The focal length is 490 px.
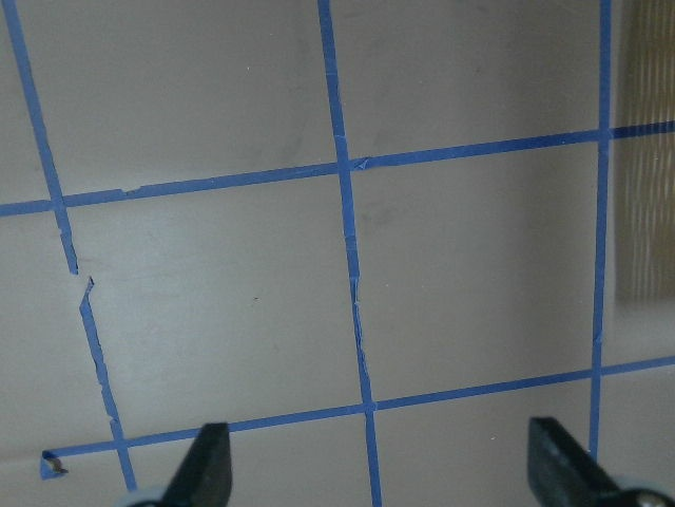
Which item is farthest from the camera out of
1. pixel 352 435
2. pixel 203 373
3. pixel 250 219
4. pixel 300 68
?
pixel 352 435

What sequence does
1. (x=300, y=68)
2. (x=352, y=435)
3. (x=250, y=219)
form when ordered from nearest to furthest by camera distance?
(x=300, y=68)
(x=250, y=219)
(x=352, y=435)

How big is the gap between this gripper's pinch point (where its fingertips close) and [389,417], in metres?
0.356

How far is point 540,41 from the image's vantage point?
0.415m

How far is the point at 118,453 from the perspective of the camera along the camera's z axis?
48.1 cm

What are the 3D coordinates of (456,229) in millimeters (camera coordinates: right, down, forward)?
(107, -22, 452)

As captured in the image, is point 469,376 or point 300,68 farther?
point 469,376

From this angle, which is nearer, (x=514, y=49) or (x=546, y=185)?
(x=514, y=49)

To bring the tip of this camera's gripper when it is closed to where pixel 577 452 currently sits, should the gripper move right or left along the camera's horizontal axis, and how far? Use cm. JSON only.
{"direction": "right", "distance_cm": 4.8}

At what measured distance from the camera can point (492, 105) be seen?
0.426 m

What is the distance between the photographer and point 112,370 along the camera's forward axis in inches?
18.02

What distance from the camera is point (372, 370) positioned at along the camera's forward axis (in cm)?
48.2

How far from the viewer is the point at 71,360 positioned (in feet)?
1.483

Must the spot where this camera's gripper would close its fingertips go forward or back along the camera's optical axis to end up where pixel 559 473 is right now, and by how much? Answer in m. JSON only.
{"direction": "back", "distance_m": 0.036}

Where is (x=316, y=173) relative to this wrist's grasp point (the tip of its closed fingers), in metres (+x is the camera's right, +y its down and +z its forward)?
(-0.032, -0.127, 0.267)

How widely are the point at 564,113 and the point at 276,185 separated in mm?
262

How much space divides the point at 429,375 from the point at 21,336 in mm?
383

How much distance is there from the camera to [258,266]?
1.458 ft

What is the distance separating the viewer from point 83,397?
46.2 cm

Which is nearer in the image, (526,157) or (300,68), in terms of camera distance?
(300,68)

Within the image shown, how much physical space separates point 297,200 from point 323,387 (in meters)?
0.186

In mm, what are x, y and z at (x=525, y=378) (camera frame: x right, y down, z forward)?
(189, 127, 499)

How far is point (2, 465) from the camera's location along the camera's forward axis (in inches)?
18.63

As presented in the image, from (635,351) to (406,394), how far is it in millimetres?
241

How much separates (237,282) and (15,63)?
0.248 meters

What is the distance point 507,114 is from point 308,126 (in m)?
0.174

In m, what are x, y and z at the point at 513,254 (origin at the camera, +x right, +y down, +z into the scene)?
(0.164, 0.000, 0.463)
